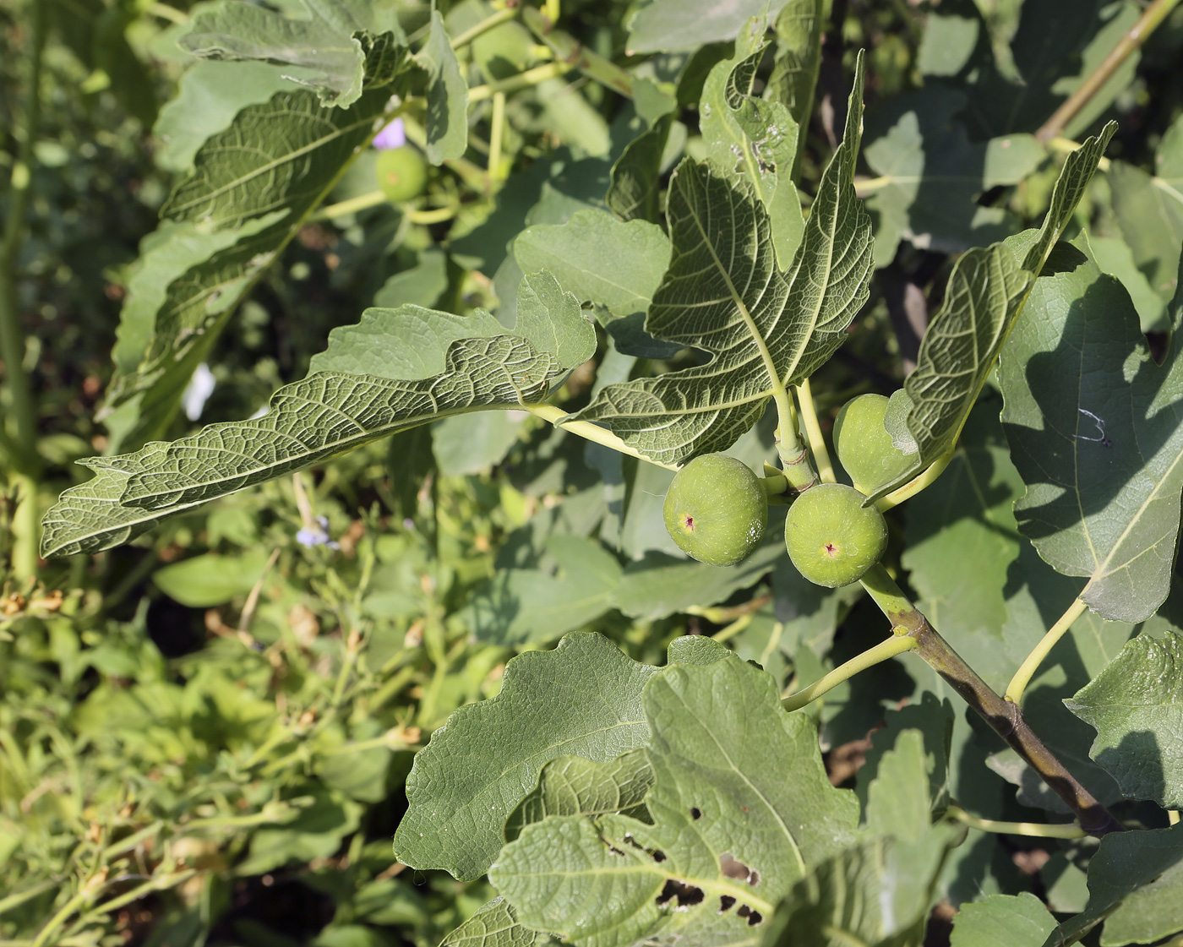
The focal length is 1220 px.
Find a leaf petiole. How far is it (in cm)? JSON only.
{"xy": [587, 431], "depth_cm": 37.4}
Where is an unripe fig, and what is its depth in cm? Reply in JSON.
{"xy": [716, 509], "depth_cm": 33.9}
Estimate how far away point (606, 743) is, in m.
0.383
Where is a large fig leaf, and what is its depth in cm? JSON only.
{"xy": [336, 410], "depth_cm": 35.1}
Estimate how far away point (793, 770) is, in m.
0.337
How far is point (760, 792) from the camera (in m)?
0.333
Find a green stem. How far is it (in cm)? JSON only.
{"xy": [988, 703], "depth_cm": 37.4}
